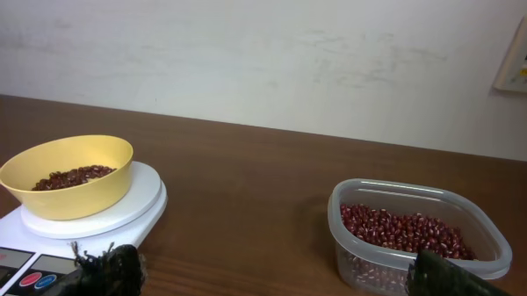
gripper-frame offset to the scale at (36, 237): Left 24 cm, down 12 cm, forward 15 cm
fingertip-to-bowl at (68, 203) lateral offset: Left 20 cm
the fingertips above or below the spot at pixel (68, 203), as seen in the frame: Below
